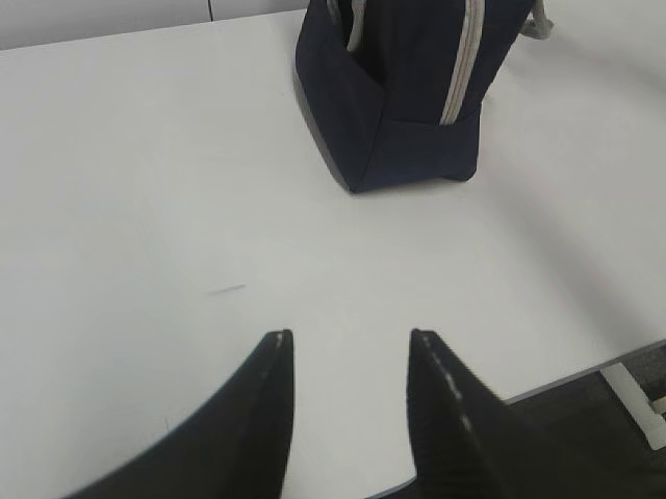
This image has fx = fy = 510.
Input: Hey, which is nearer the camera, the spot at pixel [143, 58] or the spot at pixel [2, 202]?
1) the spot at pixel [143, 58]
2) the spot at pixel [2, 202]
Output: 2
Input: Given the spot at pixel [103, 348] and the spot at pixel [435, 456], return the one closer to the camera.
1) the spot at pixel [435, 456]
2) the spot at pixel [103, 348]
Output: 1
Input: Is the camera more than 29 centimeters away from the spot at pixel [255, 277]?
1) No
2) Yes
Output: 2
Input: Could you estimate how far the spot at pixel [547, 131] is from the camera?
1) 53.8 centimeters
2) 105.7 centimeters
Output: 1
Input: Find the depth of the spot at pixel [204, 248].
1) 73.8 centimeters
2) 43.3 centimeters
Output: 2
